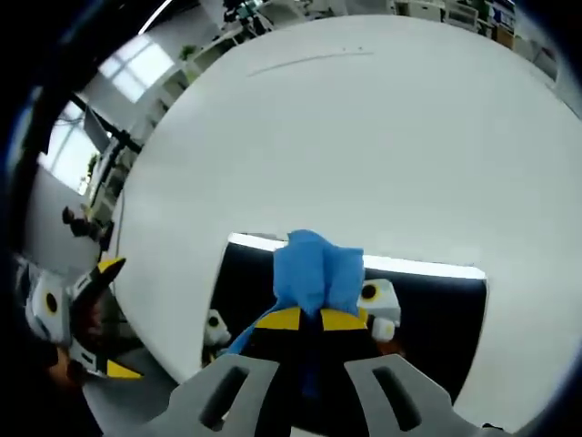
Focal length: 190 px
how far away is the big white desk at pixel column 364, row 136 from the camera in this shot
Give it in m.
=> ~0.178 m
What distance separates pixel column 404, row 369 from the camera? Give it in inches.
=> ~1.8 in
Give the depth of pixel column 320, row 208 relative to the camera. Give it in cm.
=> ~16.6 cm
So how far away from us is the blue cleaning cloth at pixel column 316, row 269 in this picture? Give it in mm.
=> ~113 mm
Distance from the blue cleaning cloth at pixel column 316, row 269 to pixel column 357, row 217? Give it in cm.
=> ~6.3 cm
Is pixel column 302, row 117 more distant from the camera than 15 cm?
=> Yes
